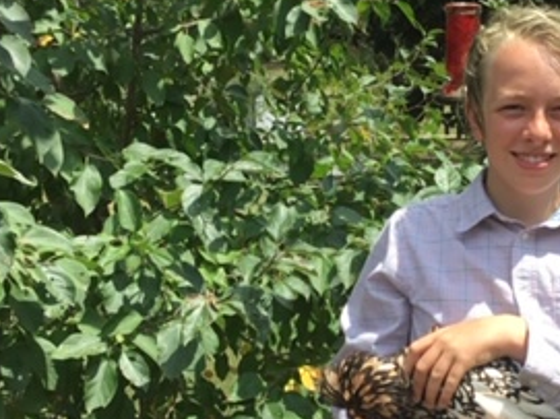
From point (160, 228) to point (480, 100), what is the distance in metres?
0.77

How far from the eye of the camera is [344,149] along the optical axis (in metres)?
2.98

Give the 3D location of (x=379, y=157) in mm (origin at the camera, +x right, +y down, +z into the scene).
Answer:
(249, -129, 3008)

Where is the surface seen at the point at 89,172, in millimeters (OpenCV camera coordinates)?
(-374, -72, 2416)

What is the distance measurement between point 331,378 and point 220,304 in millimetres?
414

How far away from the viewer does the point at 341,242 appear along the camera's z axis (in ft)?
8.83

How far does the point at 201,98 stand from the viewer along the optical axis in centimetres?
308

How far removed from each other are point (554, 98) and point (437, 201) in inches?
11.5

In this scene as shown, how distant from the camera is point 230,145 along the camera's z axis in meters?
2.99

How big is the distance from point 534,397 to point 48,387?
95 centimetres

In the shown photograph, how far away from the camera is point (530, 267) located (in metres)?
1.93

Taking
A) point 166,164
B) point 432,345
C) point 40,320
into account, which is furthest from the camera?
point 166,164

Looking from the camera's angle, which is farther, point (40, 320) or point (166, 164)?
point (166, 164)

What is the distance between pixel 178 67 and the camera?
290cm

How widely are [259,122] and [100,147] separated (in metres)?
0.55

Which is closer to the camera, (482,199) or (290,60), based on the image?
(482,199)

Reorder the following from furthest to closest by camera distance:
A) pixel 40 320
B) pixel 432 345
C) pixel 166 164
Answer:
pixel 166 164 → pixel 40 320 → pixel 432 345

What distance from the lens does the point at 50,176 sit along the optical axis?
2764 mm

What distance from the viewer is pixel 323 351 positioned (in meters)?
2.81

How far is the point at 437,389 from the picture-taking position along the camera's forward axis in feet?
5.83

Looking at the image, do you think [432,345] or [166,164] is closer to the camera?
[432,345]

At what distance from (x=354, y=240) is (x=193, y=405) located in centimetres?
52

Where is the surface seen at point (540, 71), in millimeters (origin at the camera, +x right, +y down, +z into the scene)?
(408, -217, 1877)
